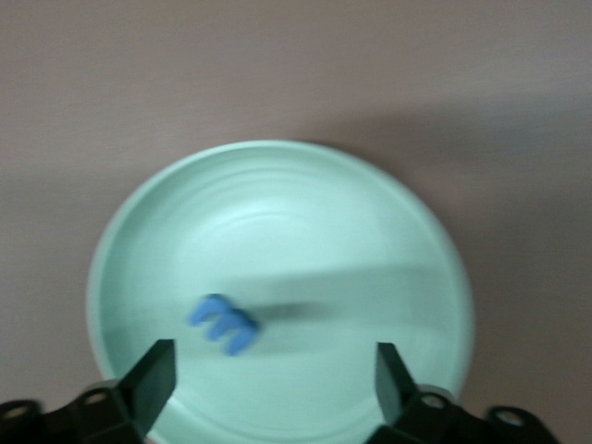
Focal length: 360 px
**Tell me which of the spot at pixel [205, 162] and the spot at pixel [349, 408] sits nearer to the lens.
(a) the spot at pixel [205, 162]
(b) the spot at pixel [349, 408]**
a

**Guess how far the green plate @ [306, 240] is from the lens.
(a) 35.7 cm
(b) 19.6 cm**
b

**Depth ordering question: the spot at pixel [129, 420] in front of the spot at pixel [566, 55] relative to the camera?
(a) No
(b) Yes**
b

**Estimate how far from the lens the spot at pixel [472, 238] is.
(a) 19.4 cm
(b) 10.2 cm**
a

**Straight-line distance, the spot at pixel [416, 328] to the green plate @ [306, 240]?
(a) 7.7 cm
(b) 16.1 cm**
a

**What is the depth value of the spot at pixel [151, 73]?
(a) 28.5 cm
(b) 19.0 cm**
b

**Does the spot at pixel [416, 328] lie beyond 8 cm of the camera?
(a) Yes
(b) No**
a

